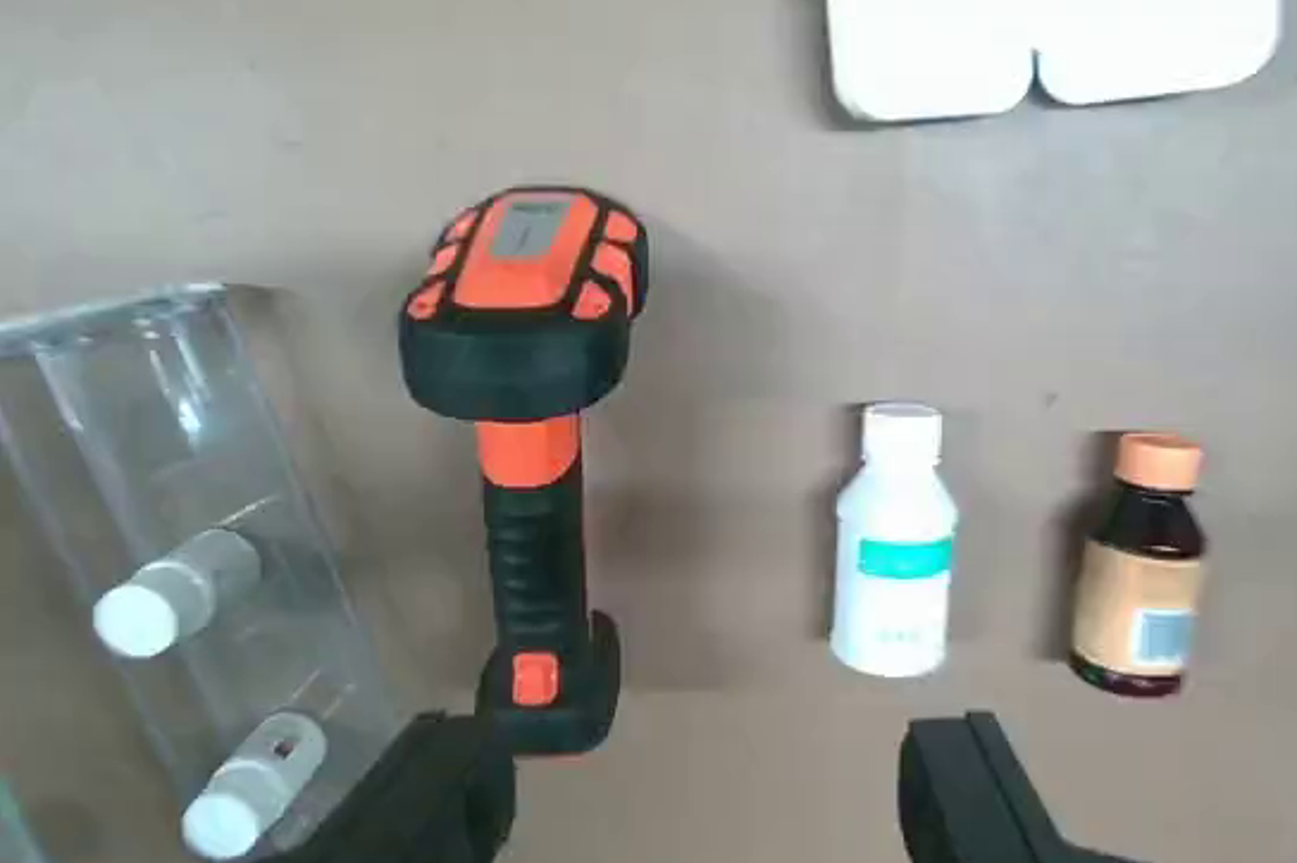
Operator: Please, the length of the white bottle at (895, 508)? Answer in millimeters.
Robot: Probably 102mm.
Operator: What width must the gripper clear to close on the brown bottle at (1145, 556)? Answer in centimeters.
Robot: 4.3cm, roughly.
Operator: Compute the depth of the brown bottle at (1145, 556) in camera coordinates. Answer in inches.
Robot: It's roughly 13.6in from the lens.
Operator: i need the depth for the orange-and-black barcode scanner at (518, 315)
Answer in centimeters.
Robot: Estimated at 26.5cm.
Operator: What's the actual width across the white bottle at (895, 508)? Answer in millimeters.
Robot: Somewhere near 41mm.
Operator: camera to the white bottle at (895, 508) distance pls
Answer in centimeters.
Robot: Roughly 33.9cm.
